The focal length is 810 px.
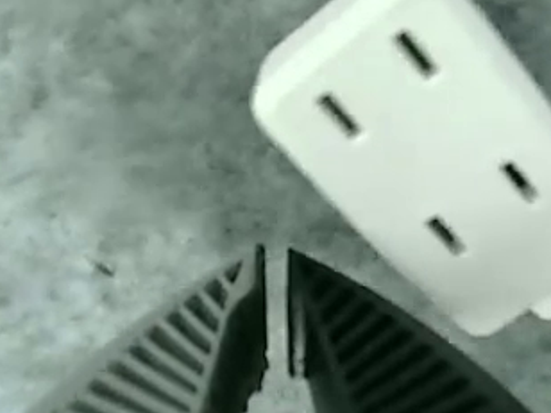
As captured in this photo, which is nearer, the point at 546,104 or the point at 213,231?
the point at 546,104

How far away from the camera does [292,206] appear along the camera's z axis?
0.122m

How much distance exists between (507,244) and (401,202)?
1.5 cm

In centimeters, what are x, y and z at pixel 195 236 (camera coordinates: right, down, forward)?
(-1.2, 0.5, 12.6)

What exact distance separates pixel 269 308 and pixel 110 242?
0.087ft

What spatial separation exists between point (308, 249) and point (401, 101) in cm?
3.9

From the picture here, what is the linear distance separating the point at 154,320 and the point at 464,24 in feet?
0.176

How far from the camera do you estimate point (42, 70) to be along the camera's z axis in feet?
0.371

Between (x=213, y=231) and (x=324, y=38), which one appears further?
(x=213, y=231)

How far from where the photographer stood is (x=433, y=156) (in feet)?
0.318

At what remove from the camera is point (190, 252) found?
0.127m

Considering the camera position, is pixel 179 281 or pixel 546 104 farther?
pixel 179 281

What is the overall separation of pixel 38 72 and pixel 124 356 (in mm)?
41

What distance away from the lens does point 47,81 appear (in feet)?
0.373

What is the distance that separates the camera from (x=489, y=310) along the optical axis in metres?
0.108

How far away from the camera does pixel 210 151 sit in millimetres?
118

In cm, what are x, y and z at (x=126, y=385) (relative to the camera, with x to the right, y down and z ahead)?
(-1.7, 2.0, 9.6)

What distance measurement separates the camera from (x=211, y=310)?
107mm

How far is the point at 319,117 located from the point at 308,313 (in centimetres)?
2.7

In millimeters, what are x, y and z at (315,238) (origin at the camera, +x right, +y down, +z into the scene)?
(6, 5, 125)

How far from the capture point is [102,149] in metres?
0.119
